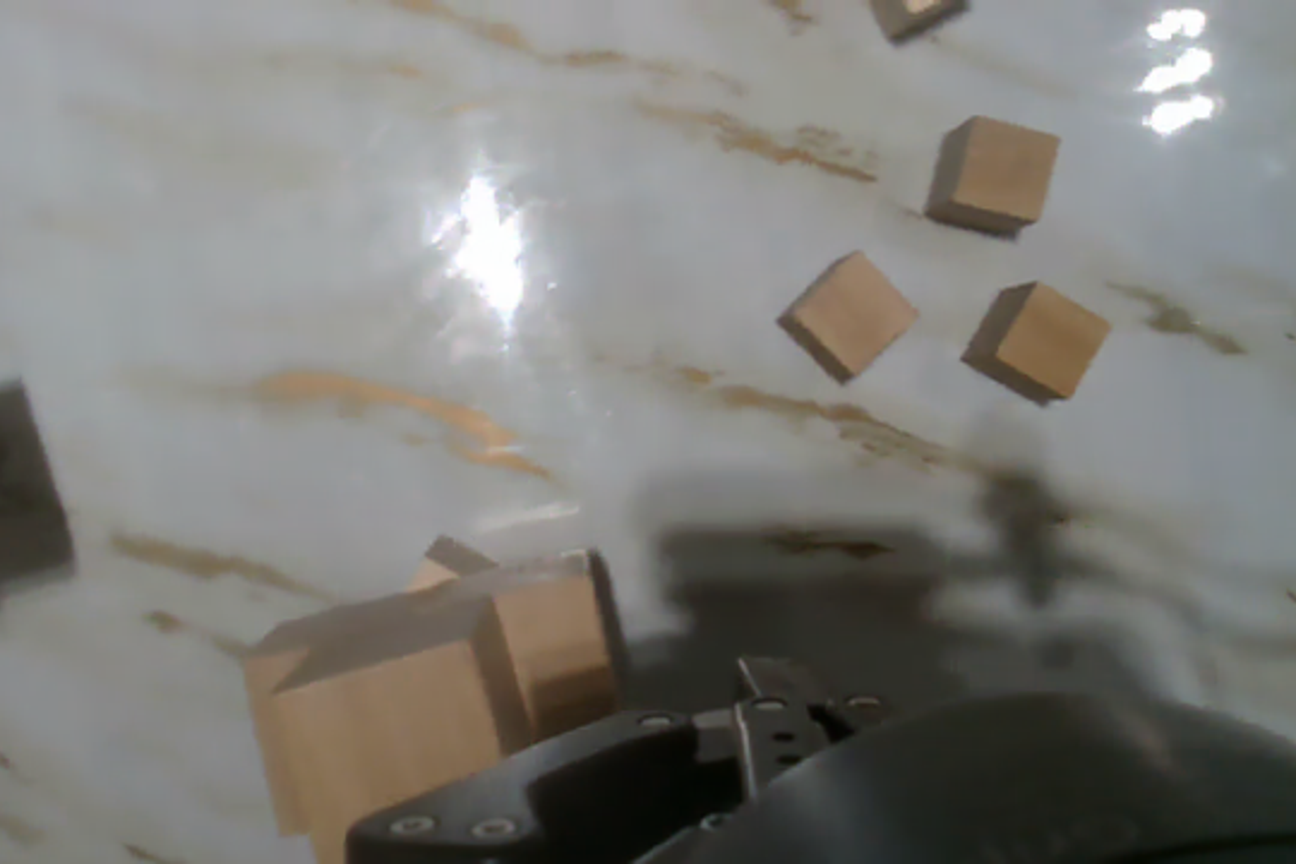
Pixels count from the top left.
### Taking error as where the robot ended minus where it should be, in image x increasing rightward: if it should be at the cube at pixel (1042, 334) but ended at the tiny tan block at pixel (450, 562), is the error positive or negative?
negative

### To make space for a caption beside the tiny tan block at pixel (450, 562), away from the cube at pixel (1042, 334), should the image be padded on the left or right edge?
left

